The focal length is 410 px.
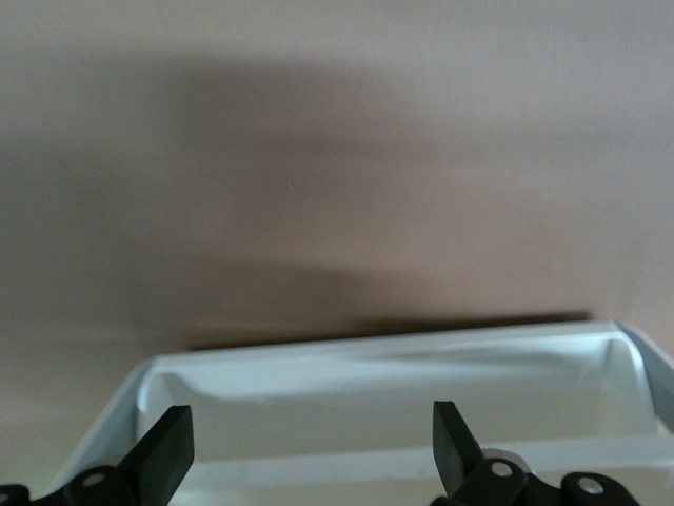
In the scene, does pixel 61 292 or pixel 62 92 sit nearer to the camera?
pixel 62 92

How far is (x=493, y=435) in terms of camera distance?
23.5cm

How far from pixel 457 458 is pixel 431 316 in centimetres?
11.8

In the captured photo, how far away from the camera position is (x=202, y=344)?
0.24 meters

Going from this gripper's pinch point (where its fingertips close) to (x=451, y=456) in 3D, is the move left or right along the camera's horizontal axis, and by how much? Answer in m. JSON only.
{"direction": "right", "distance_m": 0.044}

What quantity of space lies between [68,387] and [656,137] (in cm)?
35.7

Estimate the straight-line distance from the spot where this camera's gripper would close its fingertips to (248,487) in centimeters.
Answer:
4.5

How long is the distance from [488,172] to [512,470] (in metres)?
0.13

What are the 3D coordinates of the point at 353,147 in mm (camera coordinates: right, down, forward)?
(6, -51, 187)

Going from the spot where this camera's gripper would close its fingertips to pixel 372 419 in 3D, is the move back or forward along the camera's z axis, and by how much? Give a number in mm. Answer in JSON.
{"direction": "forward", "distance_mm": 69}

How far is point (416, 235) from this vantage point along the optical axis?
20.7 centimetres

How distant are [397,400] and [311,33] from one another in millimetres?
187

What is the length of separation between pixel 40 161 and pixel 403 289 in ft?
0.63

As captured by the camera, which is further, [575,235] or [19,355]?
[19,355]

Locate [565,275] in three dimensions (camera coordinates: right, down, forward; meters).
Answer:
(0.119, 0.010, 0.215)

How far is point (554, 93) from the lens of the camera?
174mm

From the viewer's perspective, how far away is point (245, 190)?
0.20 meters

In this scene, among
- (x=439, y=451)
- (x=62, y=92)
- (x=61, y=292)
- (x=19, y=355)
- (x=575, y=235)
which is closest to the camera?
(x=439, y=451)

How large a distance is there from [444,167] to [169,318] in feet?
0.57

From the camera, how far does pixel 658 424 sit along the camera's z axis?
7.23 inches

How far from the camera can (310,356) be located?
0.22 m

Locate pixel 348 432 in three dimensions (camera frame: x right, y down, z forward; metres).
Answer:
(0.005, 0.103, 0.239)

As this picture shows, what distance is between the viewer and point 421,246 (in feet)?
0.69

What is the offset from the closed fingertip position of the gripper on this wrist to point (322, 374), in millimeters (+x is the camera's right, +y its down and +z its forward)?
(1, 2, 59)

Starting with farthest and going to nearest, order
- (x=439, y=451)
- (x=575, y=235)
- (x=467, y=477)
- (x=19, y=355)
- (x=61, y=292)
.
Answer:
1. (x=19, y=355)
2. (x=61, y=292)
3. (x=575, y=235)
4. (x=439, y=451)
5. (x=467, y=477)

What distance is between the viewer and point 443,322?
0.23 metres

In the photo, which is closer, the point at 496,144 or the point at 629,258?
the point at 496,144
